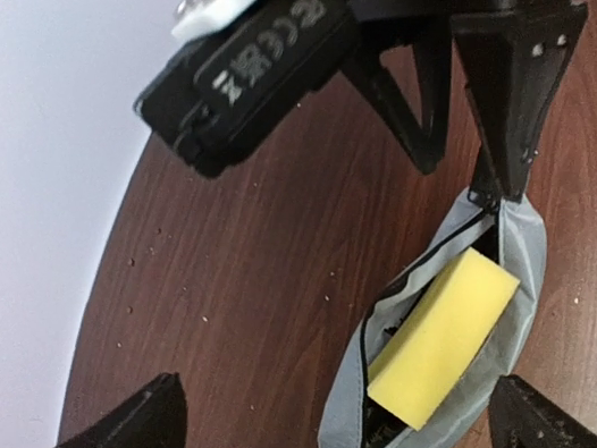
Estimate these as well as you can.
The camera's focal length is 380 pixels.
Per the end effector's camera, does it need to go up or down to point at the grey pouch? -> Down.
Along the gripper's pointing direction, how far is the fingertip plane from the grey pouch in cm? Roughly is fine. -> 5 cm.
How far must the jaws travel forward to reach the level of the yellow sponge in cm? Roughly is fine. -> 6 cm.
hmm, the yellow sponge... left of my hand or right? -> Right.
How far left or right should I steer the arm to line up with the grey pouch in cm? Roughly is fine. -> Right 1 cm.
